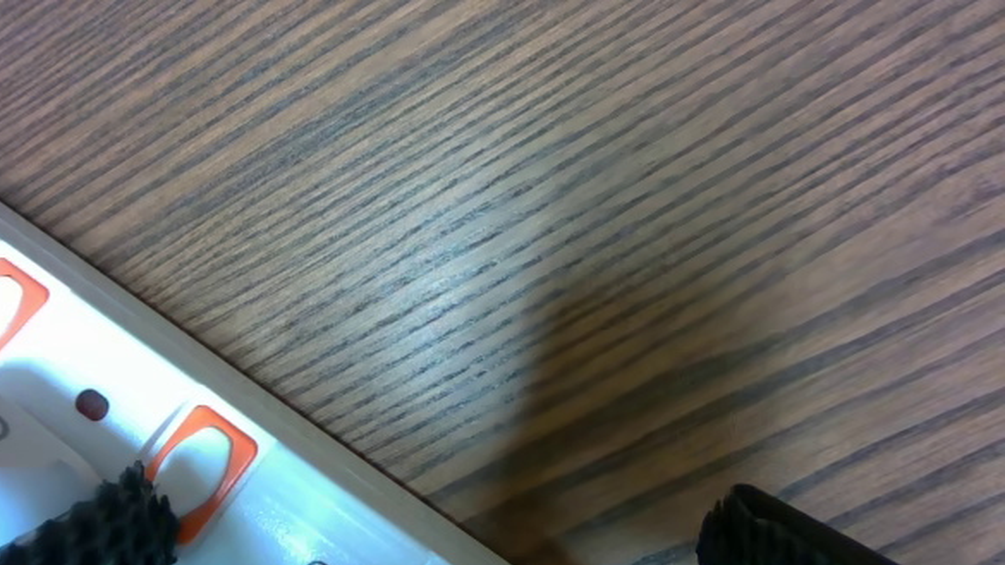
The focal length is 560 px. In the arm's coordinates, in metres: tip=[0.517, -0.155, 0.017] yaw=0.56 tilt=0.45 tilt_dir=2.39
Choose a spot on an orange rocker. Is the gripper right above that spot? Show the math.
Orange rocker: pixel (198, 467)
Where the gripper would land: (463, 473)
Error right in the picture ≈ -0.045 m
Error up in the picture ≈ 0.005 m
Picture right, in the arm's axes = (cos(yaw), sin(yaw)) = (cos(0.56), sin(0.56)) = (0.847, 0.531)
Picture up, in the arm's axes = (-sin(yaw), cos(yaw)) = (-0.531, 0.847)
Move = error right × picture right + error up × picture up = -0.045 × (0.847, 0.531) + 0.005 × (-0.531, 0.847) = (-0.041, -0.020) m
Goal = tip + move = (0.517, -0.155) + (-0.041, -0.020) = (0.476, -0.175) m
Length of the move = √((-0.041)² + (-0.020)²) = 0.046 m
Lined up (within 0.02 m)? 0.046 ≥ 0.02, so no
